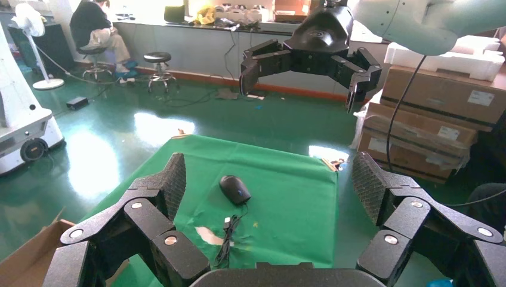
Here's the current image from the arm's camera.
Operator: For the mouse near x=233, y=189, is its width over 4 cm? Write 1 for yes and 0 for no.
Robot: 1
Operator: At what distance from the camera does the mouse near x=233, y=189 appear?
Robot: About 658 mm.
